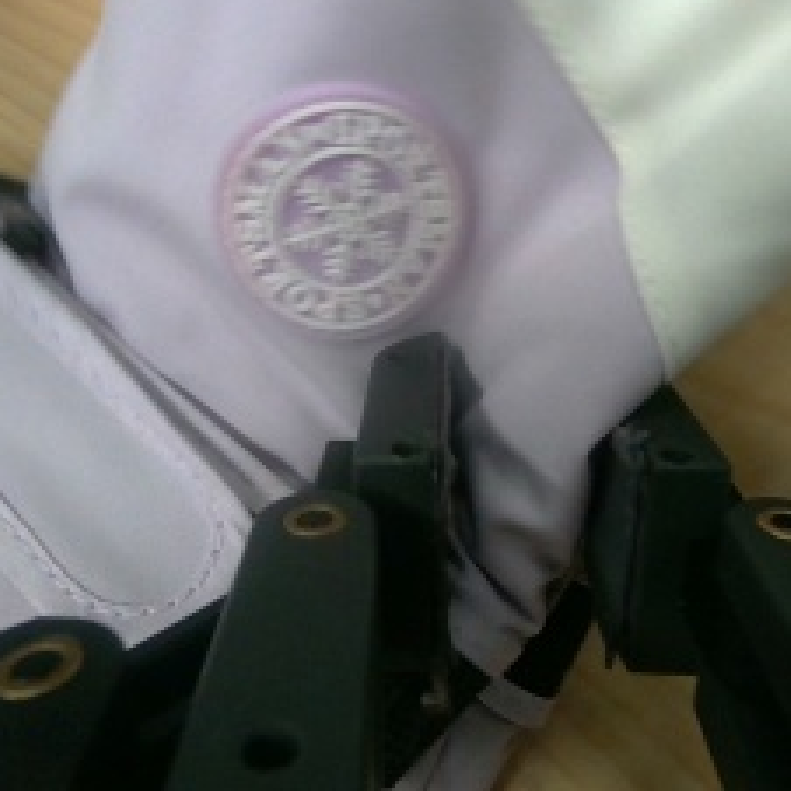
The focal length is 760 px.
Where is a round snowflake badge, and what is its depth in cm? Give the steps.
Pixel: (341, 215)
Opposite edges: (239, 275), (445, 157)
Size in the image = √((445 - 239)² + (275 - 157)²) = 237 px
Real size ≈ 2.7 cm
Distance = focal length × real size / size in the image = 760 × 2.7 / 237 = 8.7 cm
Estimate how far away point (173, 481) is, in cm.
8.3
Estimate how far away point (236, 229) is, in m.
0.09
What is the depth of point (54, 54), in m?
0.20
